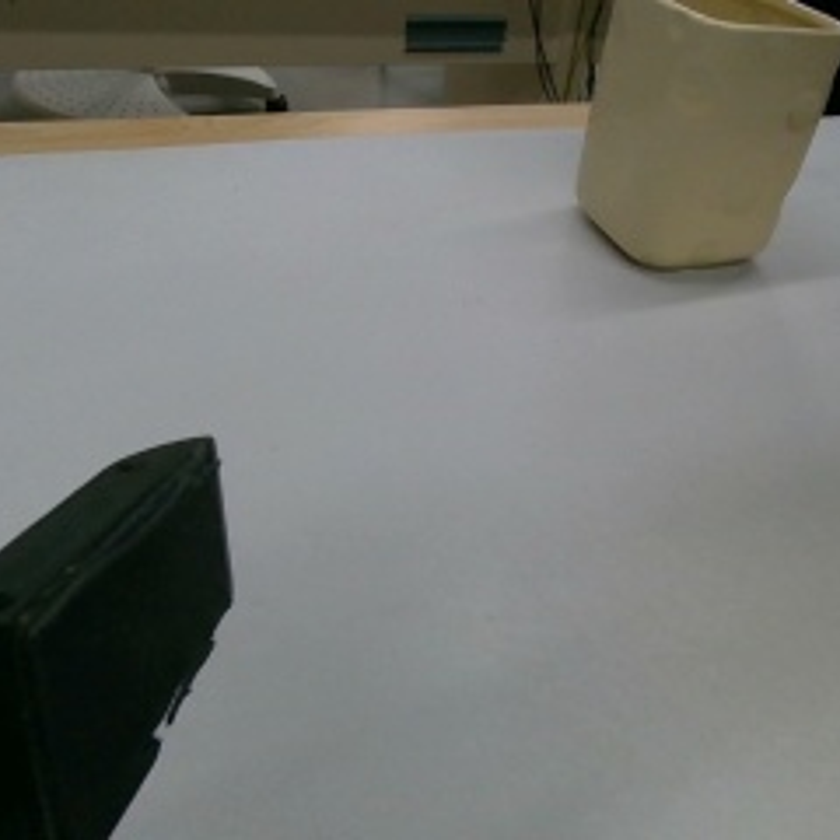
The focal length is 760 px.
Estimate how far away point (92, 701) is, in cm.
6.3
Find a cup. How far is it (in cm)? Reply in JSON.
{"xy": [719, 68], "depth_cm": 29.4}
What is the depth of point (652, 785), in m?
0.176
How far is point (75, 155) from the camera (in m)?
0.375
